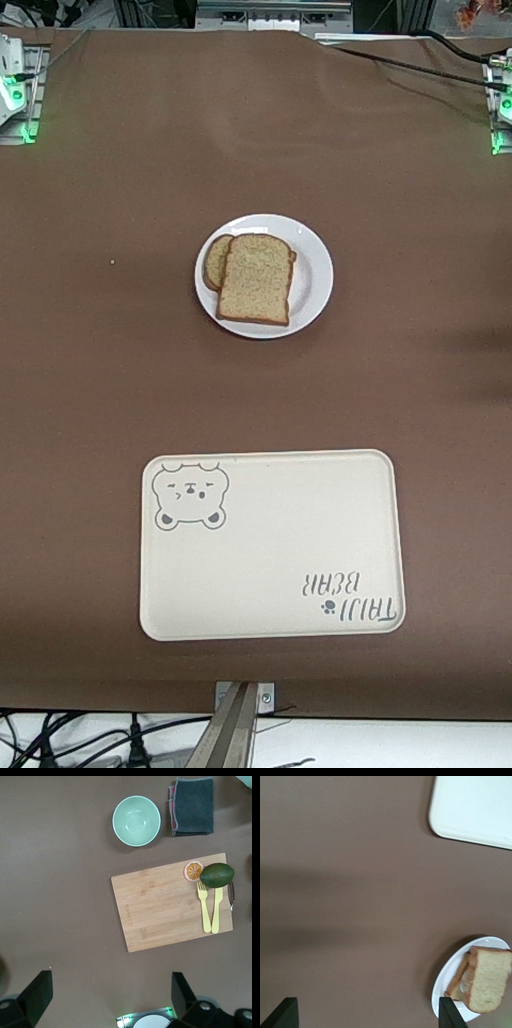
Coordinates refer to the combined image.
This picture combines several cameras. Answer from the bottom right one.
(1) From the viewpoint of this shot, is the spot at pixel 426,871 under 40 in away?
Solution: yes
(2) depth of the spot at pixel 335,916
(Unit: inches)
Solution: 15 in
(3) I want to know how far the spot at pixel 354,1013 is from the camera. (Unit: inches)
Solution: 17 in
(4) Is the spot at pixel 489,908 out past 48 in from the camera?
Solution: no
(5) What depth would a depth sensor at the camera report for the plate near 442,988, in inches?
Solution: 20 in
